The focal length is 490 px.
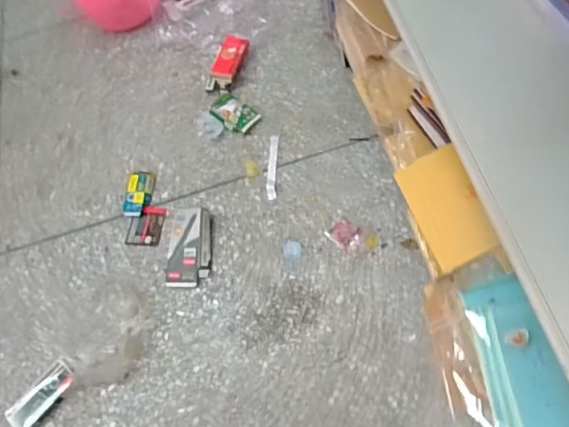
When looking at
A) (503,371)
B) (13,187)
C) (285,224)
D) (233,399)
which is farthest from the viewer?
(13,187)

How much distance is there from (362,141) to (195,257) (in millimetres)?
525

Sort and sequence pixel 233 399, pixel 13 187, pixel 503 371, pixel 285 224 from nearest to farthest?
1. pixel 503 371
2. pixel 233 399
3. pixel 285 224
4. pixel 13 187

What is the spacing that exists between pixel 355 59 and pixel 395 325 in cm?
61.7

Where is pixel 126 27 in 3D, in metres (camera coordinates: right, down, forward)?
(-0.492, -0.580, 1.528)

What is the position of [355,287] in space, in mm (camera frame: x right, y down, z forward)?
(169, 174, 1164)

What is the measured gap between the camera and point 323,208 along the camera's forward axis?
1236 millimetres

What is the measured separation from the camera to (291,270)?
120.4 centimetres

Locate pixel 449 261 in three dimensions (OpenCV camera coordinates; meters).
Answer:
(0.250, 0.072, 0.736)

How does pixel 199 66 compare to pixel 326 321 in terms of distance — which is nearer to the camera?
pixel 326 321

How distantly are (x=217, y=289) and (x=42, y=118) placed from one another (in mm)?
746

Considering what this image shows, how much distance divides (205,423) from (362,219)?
22.76 inches

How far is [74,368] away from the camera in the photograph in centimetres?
117.5

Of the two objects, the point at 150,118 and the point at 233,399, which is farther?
the point at 150,118

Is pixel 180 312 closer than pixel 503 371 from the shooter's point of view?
No

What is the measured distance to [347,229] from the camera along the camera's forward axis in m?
1.206

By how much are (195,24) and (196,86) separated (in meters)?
0.198

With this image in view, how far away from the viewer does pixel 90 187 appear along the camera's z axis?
4.542ft

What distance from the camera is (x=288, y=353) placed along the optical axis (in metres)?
1.132

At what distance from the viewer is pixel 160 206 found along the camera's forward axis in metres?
1.345

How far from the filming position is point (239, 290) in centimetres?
120.9

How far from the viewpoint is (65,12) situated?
157.9cm

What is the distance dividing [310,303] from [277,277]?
103 millimetres
